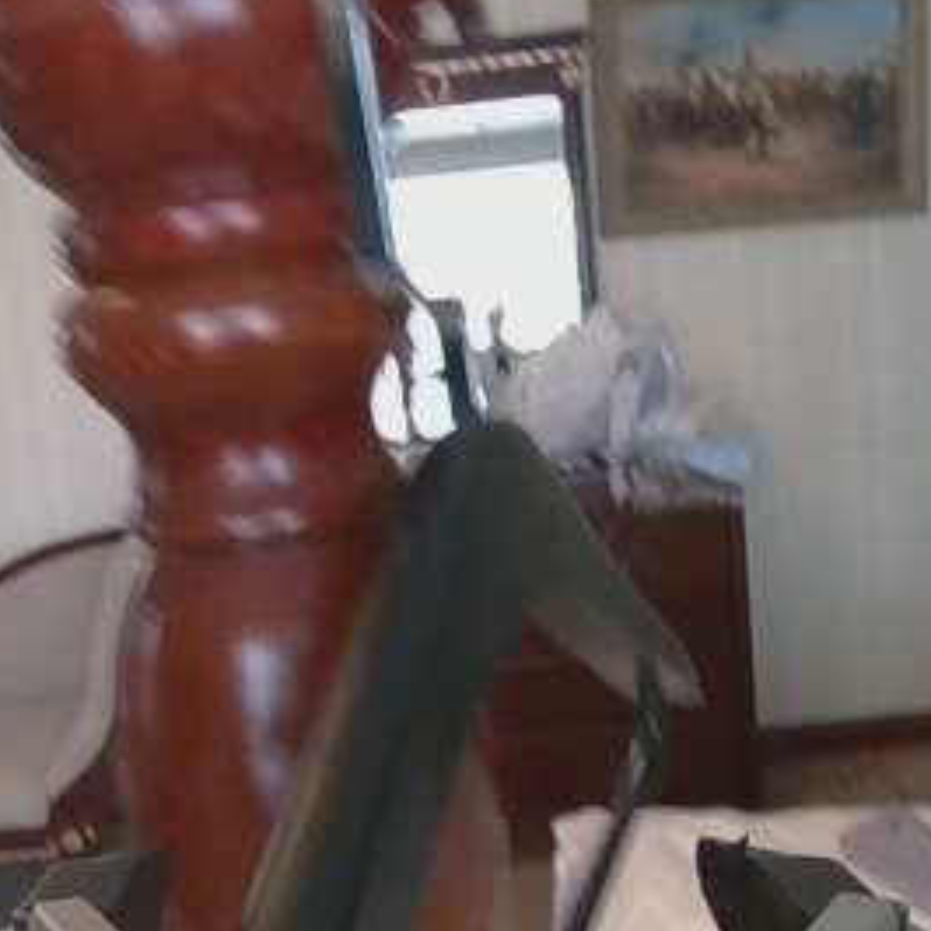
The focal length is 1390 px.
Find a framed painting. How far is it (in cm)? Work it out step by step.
Location: (761, 96)
Edge pixels: (591, 109), (926, 82)
Apparent size = sqrt((926 - 591)^2 + (109 - 82)^2) = 336 px
Physical size ≈ 81.8 cm
Depth = focal length * physical size / apparent size = 1390 * 81.8 / 336 = 338.4 cm
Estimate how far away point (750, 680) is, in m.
3.144
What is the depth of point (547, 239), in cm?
339.7
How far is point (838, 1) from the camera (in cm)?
332.0
